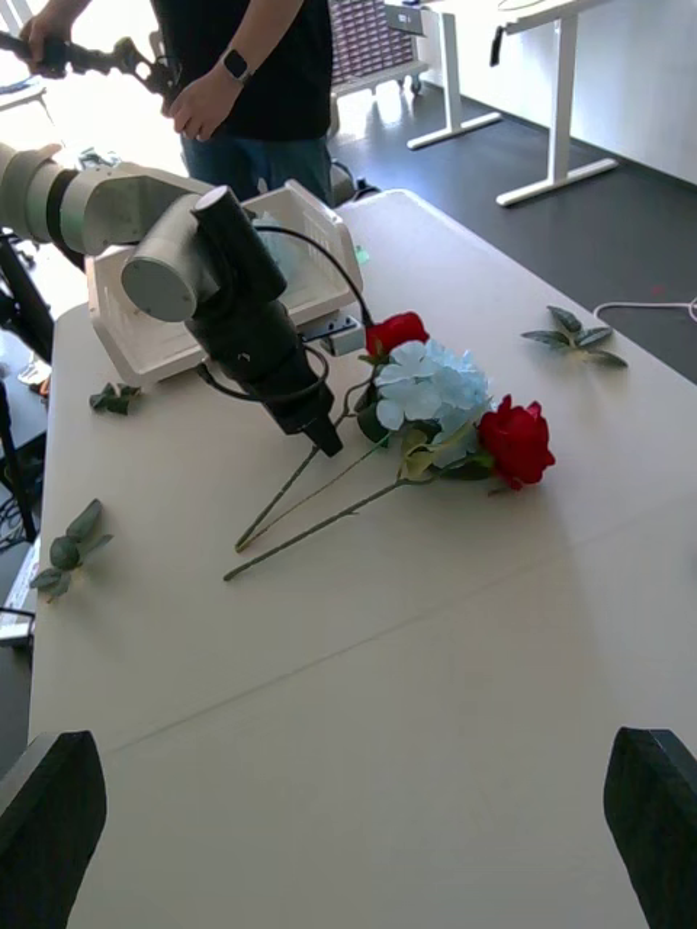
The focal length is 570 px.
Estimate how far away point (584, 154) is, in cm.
283.6
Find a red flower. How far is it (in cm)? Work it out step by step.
Pixel: (519, 443)
Edges: (501, 405), (539, 481)
Apparent size = sqrt((539 - 501)**2 + (481 - 405)**2) = 85 px
Physical size ~ 7.9 cm
Depth = focal length * physical size / apparent size = 570 * 7.9 / 85 = 53.0 cm
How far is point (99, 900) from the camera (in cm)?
38.9
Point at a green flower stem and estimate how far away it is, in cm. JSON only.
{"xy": [355, 508], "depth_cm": 58.3}
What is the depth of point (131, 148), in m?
3.864
